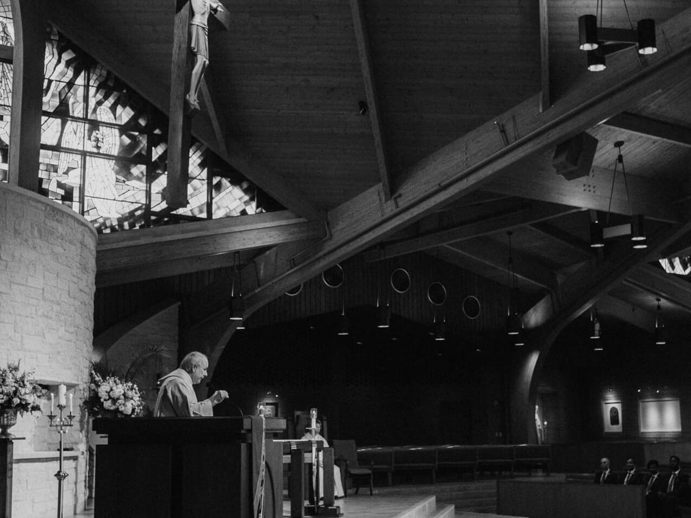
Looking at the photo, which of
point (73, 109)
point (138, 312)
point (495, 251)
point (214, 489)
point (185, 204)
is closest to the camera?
point (214, 489)

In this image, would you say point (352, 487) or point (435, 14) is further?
point (352, 487)

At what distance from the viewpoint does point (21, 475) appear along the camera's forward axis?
327 inches

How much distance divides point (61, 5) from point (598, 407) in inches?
716

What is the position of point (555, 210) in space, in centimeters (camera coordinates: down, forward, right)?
(-81, 1487, 346)

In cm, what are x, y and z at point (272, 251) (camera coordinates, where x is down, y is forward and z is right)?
(-11, 1435, -115)

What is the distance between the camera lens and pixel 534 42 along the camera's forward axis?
10117 mm

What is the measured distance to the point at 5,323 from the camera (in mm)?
8217

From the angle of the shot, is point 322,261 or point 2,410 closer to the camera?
point 2,410

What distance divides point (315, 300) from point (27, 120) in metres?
8.03

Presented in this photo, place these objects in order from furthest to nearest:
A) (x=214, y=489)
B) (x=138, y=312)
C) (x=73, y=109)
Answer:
(x=138, y=312), (x=73, y=109), (x=214, y=489)

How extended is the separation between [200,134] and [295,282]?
3018 mm

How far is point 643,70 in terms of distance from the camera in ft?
31.0

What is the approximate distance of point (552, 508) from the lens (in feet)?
42.1

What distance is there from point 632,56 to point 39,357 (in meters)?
6.81

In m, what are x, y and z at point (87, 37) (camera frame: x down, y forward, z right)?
(-2.82, 11.71, -3.28)

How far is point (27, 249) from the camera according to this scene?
8587mm

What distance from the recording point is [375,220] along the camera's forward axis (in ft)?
40.8

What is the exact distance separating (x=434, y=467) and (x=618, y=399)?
9.34 m

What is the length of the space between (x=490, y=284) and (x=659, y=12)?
11.4 meters

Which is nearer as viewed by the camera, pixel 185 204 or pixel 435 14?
pixel 185 204

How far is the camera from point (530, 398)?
66.2ft

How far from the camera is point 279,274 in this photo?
14.2 metres
